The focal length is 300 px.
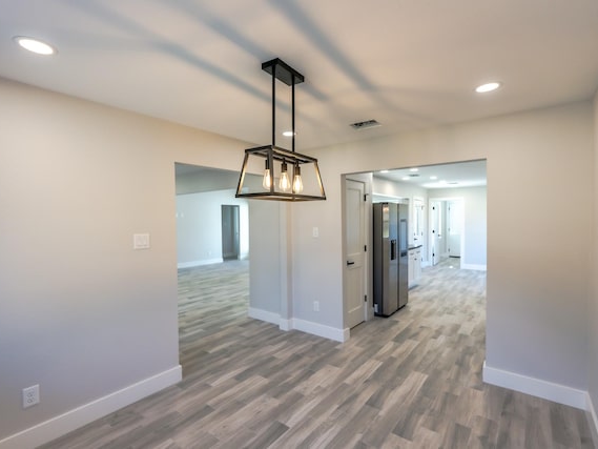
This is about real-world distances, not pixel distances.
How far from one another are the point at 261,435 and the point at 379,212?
3367 mm

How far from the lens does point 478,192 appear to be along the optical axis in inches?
348

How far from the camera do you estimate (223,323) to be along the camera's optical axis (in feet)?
14.9

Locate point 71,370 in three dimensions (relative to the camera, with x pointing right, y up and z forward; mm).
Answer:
(-1701, -1096, 2280)

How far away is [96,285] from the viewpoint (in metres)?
2.40

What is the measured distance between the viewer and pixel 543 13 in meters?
1.35

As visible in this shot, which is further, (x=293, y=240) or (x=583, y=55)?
(x=293, y=240)

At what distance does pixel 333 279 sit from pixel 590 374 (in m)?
2.43

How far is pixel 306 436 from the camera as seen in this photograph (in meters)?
2.15

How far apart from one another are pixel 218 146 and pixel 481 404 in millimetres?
3474

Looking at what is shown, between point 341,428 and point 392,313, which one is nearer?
point 341,428

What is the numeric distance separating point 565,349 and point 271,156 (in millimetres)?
2860

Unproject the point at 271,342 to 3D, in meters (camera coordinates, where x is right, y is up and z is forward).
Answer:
(-0.34, -1.49, 3.81)

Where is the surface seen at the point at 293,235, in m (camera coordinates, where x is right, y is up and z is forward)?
(-0.07, -0.15, 4.19)

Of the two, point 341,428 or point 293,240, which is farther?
point 293,240

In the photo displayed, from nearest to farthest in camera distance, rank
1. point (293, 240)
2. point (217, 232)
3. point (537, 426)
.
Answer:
point (537, 426) < point (293, 240) < point (217, 232)

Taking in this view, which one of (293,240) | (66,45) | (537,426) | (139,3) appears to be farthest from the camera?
(293,240)

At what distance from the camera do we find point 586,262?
7.71 ft

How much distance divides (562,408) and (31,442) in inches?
156

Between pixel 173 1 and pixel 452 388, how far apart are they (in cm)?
344

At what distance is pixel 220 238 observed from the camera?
10688 mm

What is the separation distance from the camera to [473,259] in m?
8.79

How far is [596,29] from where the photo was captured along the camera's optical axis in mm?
1458
